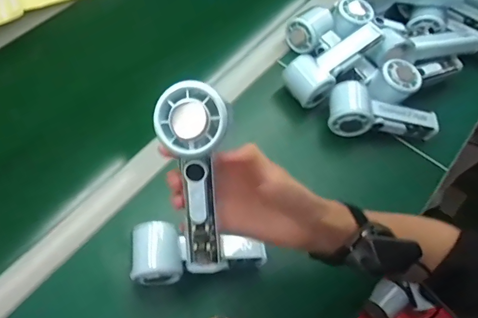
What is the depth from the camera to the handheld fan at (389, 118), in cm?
54.1
